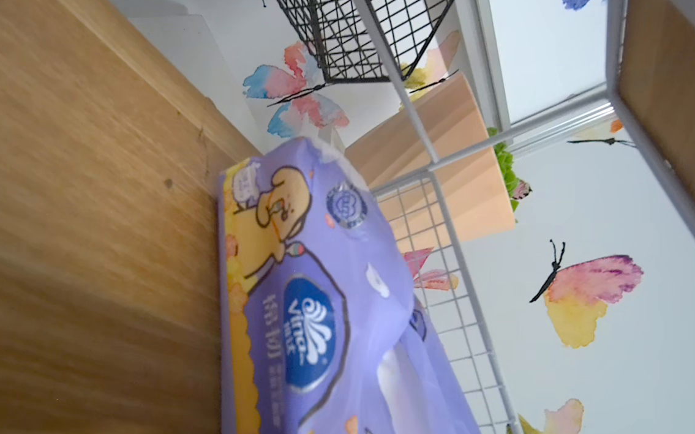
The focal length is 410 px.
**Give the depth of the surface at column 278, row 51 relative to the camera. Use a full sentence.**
The range from the camera to the surface at column 278, row 51 is 470 mm.

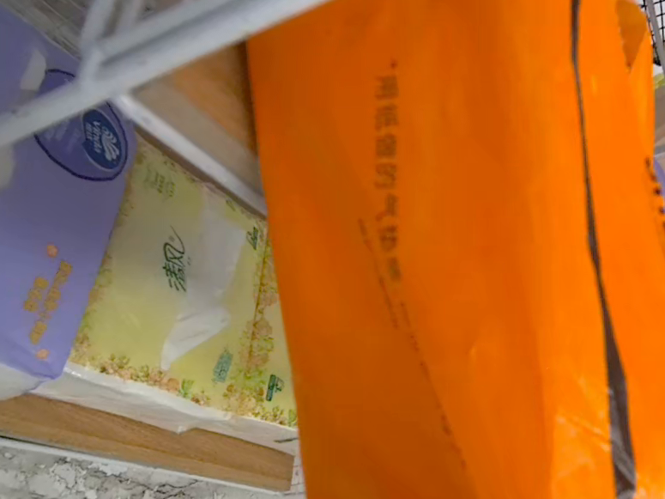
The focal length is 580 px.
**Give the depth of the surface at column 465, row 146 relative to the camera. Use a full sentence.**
The range from the camera to the surface at column 465, row 146 is 89 mm.

